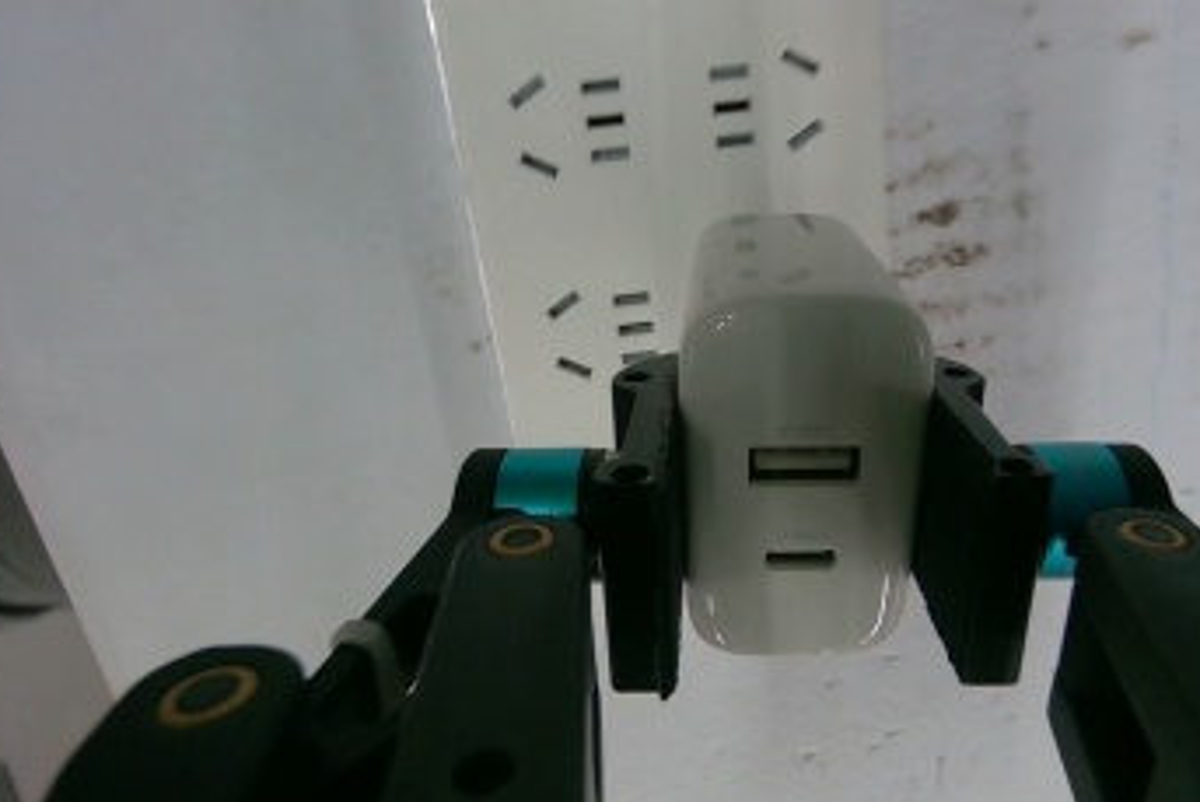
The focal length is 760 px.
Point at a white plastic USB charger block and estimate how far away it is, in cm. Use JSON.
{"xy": [799, 429], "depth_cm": 9.4}
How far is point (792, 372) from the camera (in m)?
0.092
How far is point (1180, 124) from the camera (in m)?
0.188
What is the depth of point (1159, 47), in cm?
18.2
